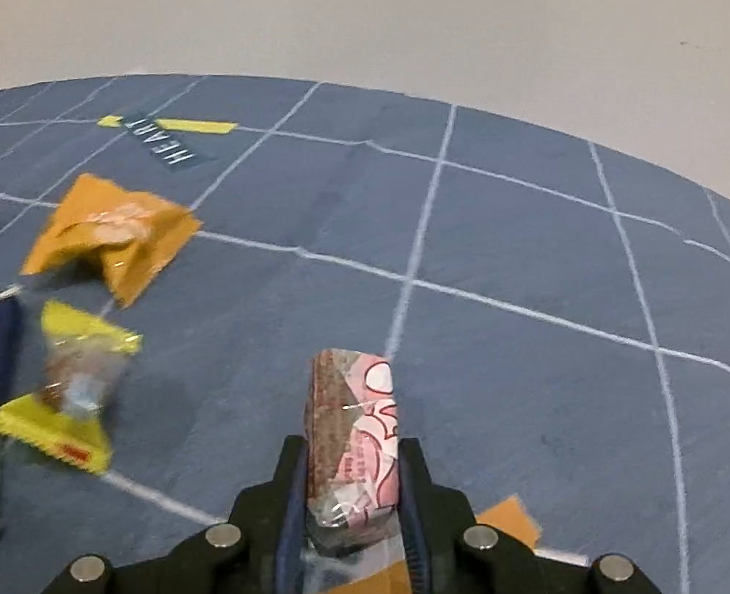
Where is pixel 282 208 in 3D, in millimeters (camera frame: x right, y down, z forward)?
(-44, -48, 237)

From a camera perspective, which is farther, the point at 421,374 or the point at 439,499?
the point at 421,374

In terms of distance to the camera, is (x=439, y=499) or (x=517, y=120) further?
(x=517, y=120)

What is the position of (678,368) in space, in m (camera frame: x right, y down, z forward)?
(0.150, 0.031, 0.175)

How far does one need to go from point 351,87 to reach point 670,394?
1.169 feet

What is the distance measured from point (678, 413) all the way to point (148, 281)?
24.4 centimetres

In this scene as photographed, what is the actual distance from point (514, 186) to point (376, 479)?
0.774 ft

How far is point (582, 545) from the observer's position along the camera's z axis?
118mm

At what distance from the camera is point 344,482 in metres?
0.092

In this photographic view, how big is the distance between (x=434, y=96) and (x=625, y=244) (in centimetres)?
22.0

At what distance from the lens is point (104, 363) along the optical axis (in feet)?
0.466

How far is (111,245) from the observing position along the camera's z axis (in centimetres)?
17.5

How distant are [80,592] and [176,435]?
0.087 metres

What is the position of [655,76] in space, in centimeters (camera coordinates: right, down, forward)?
(25.3, -19.6, 29.9)

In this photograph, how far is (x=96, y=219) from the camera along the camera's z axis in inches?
6.96

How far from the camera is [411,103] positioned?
1.207 feet

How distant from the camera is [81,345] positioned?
141mm

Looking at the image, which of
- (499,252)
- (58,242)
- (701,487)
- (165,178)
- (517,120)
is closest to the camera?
(701,487)

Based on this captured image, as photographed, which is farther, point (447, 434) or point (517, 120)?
point (517, 120)

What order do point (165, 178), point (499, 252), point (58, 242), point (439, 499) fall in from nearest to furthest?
point (439, 499) → point (58, 242) → point (499, 252) → point (165, 178)

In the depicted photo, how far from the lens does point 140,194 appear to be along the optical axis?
0.658 ft

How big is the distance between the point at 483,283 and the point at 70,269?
0.203 metres

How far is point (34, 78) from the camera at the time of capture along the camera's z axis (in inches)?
17.62
